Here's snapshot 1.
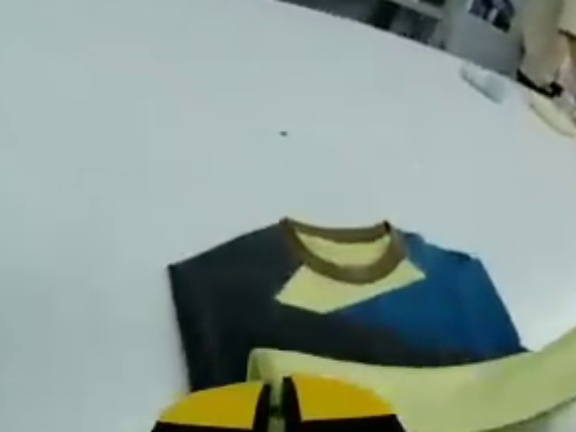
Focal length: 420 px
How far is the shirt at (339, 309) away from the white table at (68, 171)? 265 mm
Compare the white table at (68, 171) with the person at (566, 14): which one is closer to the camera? The white table
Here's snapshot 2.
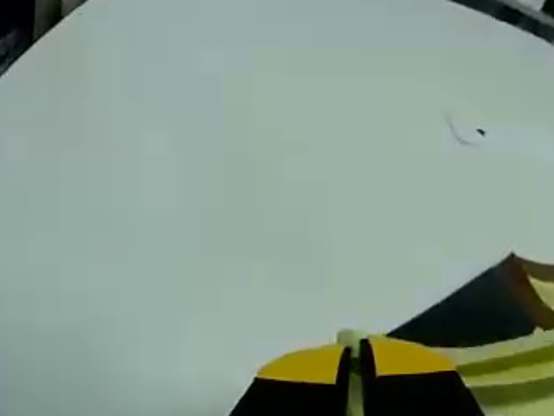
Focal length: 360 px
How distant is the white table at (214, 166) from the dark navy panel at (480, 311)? 181 mm
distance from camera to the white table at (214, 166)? 221 mm
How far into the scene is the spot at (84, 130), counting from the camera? 228 mm
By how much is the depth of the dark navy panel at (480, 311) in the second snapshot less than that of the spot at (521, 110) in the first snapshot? 898 mm
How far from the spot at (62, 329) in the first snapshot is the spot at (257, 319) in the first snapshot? 140 mm
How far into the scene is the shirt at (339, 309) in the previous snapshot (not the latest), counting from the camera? 340 mm
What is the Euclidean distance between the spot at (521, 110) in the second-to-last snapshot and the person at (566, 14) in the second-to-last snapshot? 520 mm
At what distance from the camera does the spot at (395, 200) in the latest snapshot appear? 222 mm
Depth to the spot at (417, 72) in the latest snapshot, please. 356 mm
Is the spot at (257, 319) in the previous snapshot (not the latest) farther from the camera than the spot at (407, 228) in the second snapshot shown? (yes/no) Yes
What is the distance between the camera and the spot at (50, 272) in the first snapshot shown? 271 mm
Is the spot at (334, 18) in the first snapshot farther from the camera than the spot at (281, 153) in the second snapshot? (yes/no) Yes
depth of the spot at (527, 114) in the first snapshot 1069 mm
